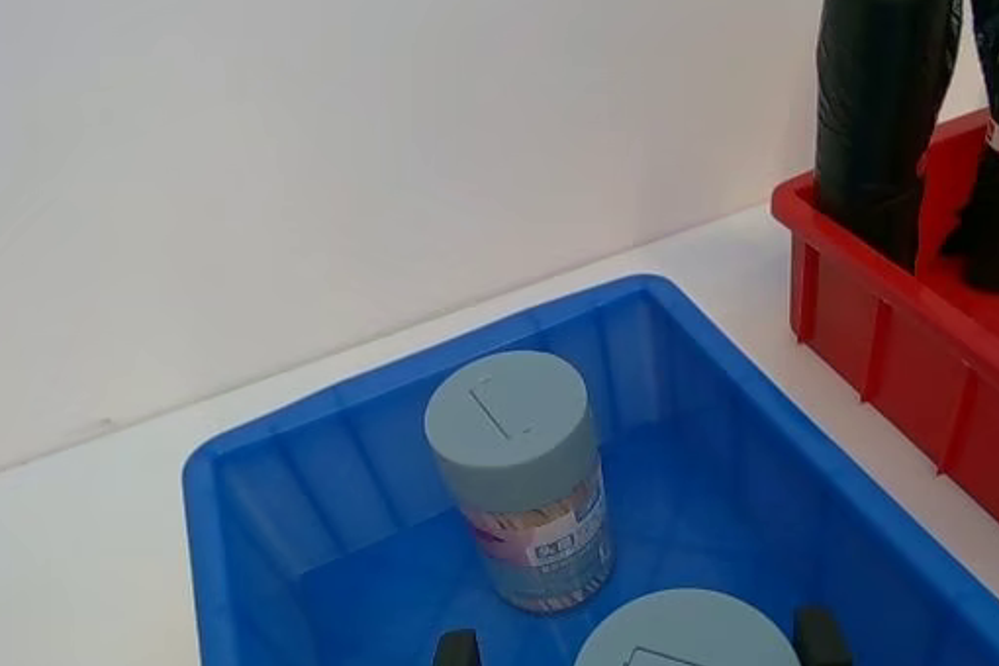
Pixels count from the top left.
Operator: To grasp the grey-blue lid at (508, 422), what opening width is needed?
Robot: 45 millimeters
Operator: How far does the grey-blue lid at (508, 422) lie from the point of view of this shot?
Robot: 221 millimeters
